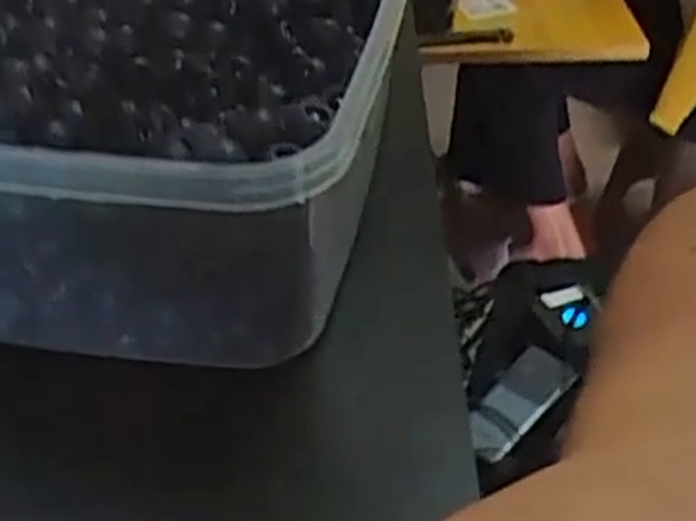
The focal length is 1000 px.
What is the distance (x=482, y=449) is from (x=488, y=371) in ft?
0.29

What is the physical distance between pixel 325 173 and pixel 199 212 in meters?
0.04

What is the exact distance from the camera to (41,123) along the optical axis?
32.5 centimetres

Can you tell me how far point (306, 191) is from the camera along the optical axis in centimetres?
28.2

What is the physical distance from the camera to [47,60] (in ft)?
1.16

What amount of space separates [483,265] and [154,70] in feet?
3.55

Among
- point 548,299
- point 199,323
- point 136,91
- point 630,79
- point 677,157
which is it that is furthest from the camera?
point 630,79

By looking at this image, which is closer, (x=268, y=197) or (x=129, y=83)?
(x=268, y=197)

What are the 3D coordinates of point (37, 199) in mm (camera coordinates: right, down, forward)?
(-88, -17, 288)

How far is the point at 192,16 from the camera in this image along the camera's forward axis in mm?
388

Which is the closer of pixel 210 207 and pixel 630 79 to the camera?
pixel 210 207

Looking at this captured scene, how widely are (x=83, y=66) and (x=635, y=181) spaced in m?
1.28

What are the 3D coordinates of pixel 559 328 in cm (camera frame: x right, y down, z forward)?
(19.4, 6.2, 91.1)

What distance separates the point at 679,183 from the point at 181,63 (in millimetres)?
904

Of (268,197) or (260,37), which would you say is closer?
(268,197)

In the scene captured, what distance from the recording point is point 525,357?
0.86m

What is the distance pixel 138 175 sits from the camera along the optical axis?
0.914 feet

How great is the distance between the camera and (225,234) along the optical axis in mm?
291

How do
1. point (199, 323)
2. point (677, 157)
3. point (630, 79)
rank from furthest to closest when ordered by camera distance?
point (630, 79), point (677, 157), point (199, 323)

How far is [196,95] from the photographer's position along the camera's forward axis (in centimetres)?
37.7

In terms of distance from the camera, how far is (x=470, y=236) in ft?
4.49

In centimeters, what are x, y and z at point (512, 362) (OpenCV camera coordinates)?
(14.4, 8.9, 86.9)

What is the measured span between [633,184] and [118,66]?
1.27 meters
